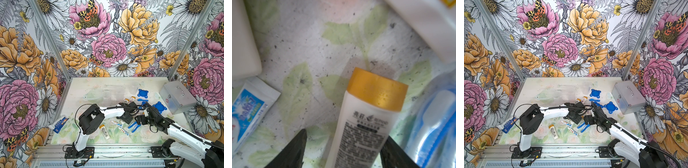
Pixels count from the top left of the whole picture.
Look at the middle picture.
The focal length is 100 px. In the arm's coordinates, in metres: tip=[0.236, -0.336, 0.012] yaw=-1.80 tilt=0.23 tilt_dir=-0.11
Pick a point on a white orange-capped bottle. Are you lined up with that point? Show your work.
White orange-capped bottle: pixel (366, 123)
Where the gripper would land: (343, 134)
Gap right in the picture ≈ 0.016 m
Gap up in the picture ≈ 0.032 m
Picture right, in the arm's axes = (cos(yaw), sin(yaw)) = (cos(-1.80), sin(-1.80)) = (-0.227, -0.974)
Picture up, in the arm's axes = (-sin(yaw), cos(yaw)) = (0.974, -0.227)
Move = gap right * picture right + gap up * picture up = 0.016 * (-0.227, -0.974) + 0.032 * (0.974, -0.227) = (0.028, -0.023) m
Goal = tip + move = (0.236, -0.336) + (0.028, -0.023) = (0.264, -0.359) m
Length of the move = sqrt(0.028^2 + (-0.023)^2) = 0.036 m
Lined up (within 0.02 m)? 0.036 >= 0.02, so no
